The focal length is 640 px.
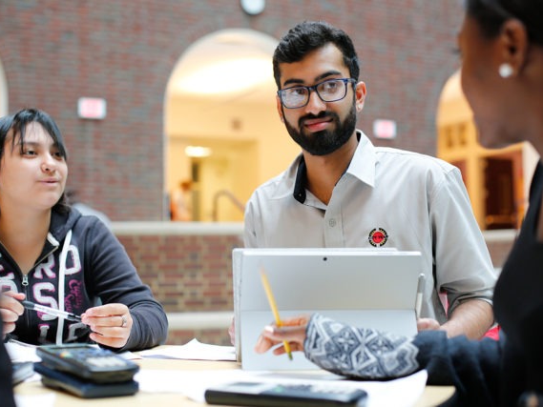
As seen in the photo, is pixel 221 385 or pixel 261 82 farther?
pixel 261 82

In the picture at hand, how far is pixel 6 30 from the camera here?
6731 mm

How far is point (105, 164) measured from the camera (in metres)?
7.00

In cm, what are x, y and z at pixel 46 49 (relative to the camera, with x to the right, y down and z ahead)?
(-242, -166, 686)

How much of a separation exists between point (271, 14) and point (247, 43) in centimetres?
55

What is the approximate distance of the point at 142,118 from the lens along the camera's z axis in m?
7.18

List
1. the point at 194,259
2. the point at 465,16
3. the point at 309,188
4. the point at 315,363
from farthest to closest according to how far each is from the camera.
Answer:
the point at 194,259
the point at 309,188
the point at 315,363
the point at 465,16

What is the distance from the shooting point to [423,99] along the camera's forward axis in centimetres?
859

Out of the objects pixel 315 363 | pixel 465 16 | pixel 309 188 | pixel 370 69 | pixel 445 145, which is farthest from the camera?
pixel 445 145

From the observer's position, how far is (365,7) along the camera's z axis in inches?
325

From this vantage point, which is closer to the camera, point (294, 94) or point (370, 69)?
point (294, 94)

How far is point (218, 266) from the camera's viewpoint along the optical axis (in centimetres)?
670

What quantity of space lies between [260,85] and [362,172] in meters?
9.36

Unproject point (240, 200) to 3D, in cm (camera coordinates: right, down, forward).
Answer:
(-65, -6, 1363)

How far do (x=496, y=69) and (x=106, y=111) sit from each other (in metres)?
6.48

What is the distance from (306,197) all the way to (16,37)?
5649 millimetres

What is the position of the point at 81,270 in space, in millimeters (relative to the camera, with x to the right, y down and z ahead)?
(-632, 222, 2128)

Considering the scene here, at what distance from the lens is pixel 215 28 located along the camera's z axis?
754 cm

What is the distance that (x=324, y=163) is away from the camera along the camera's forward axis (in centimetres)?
215

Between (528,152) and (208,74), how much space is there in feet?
16.4

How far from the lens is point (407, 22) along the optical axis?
8.54 m

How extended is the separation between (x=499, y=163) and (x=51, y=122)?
11.8m

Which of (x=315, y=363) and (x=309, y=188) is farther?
(x=309, y=188)
